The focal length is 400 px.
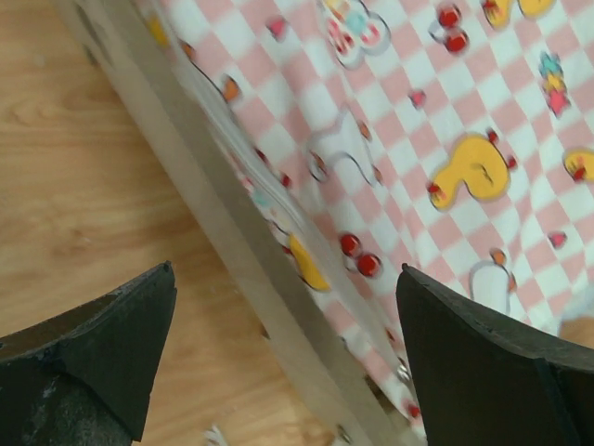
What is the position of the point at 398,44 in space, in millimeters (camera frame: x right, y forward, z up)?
(52, 207, 92)

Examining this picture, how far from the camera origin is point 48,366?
68mm

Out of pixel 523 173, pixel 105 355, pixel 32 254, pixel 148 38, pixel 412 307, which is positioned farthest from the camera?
pixel 32 254

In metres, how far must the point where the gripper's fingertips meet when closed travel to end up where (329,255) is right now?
0.055

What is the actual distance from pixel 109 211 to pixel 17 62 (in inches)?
4.89

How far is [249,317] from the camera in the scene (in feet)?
1.032

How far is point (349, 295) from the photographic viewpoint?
0.673ft

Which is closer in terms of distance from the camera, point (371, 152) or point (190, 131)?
point (190, 131)

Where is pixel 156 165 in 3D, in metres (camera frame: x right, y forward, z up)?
(-0.108, 0.305, 0.044)

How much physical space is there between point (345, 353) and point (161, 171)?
0.202 meters

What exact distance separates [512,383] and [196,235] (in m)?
0.264

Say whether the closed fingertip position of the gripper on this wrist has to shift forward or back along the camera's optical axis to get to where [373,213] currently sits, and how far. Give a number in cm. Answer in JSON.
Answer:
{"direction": "forward", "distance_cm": 3.4}

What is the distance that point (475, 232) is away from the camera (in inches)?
8.83

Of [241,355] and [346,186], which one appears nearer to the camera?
[346,186]

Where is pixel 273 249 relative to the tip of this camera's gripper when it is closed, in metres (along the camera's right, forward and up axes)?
(-0.006, 0.025, 0.007)

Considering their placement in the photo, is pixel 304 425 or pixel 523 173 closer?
pixel 523 173

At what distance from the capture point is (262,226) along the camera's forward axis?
6.81 inches

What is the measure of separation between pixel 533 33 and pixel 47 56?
0.321 meters

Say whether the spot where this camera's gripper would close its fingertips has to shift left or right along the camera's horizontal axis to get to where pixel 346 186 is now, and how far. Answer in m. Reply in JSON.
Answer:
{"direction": "right", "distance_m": 0.026}

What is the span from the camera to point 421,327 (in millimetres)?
122

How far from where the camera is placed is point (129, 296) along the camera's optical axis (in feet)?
0.349

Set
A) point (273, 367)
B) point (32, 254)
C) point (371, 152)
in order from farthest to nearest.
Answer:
point (273, 367)
point (32, 254)
point (371, 152)

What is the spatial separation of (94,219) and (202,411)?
0.163 meters

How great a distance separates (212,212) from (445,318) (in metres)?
0.131

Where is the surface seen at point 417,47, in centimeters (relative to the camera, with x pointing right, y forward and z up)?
(6.2, 20.9, 9.1)

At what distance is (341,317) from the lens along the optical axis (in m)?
0.212

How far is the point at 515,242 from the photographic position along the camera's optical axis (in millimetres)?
228
